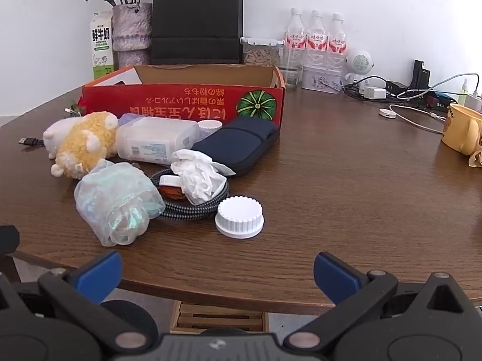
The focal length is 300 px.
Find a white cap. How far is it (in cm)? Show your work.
Pixel: (239, 216)
Endpoints: (215, 217), (263, 217)
Apparent size = 263 − 215 = 48 px
Actual size ≈ 4.0 cm
Depth = focal length × actual size ÷ apparent size = 300 × 4.0 ÷ 48 = 25.0 cm
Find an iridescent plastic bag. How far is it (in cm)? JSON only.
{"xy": [118, 201], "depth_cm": 20.8}
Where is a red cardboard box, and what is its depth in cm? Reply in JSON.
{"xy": [194, 91], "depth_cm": 42.6}
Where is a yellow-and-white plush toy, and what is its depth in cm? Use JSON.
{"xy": [89, 142], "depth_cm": 29.8}
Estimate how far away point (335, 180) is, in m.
0.329
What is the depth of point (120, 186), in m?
0.213
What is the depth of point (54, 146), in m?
0.347
